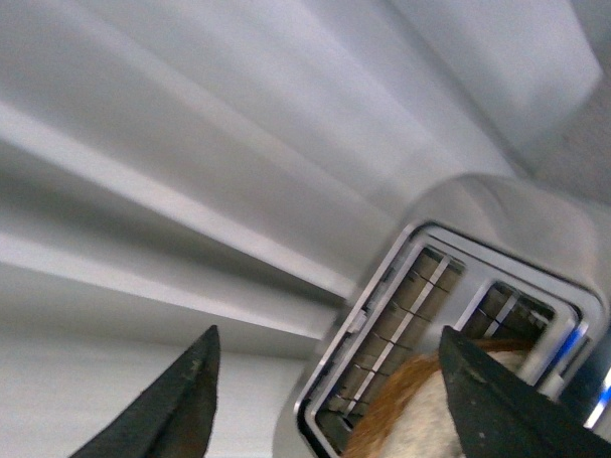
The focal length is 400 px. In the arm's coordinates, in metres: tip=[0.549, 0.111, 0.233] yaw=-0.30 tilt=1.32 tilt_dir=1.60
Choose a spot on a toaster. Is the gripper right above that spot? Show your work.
Toaster: pixel (450, 301)
Spot straight below the gripper: (555, 421)
Error right in the image ≈ -0.031 m
Error up in the image ≈ 0.069 m
Image right, in the arm's axes = (cos(yaw), sin(yaw)) = (cos(-0.30), sin(-0.30)) = (0.955, -0.296)
Image up, in the arm's axes = (-sin(yaw), cos(yaw)) = (0.296, 0.955)
Move = error right × image right + error up × image up = -0.031 × (0.955, -0.296) + 0.069 × (0.296, 0.955) = (-0.009, 0.075) m
New position = tip + move = (0.549, 0.111) + (-0.009, 0.075) = (0.540, 0.186) m
Length of the move = √((-0.009)² + 0.075²) = 0.076 m
Lined up (within 0.02 m)? 0.076 ≥ 0.02, so no
